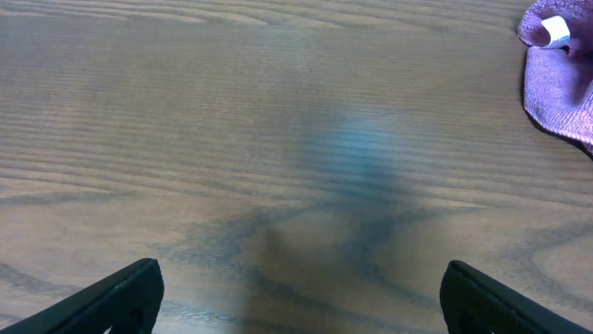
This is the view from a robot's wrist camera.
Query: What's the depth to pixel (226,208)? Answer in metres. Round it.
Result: 0.21 metres
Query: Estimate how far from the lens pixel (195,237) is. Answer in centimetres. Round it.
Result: 20 centimetres
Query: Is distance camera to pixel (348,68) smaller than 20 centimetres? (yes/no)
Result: no
